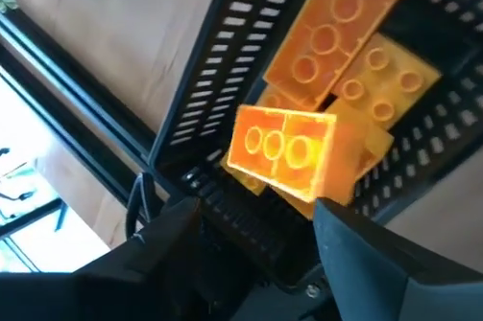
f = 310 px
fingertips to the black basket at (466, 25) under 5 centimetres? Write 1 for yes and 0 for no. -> 0
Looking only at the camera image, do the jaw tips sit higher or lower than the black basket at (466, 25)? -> lower
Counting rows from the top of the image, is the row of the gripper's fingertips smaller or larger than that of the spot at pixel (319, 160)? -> larger
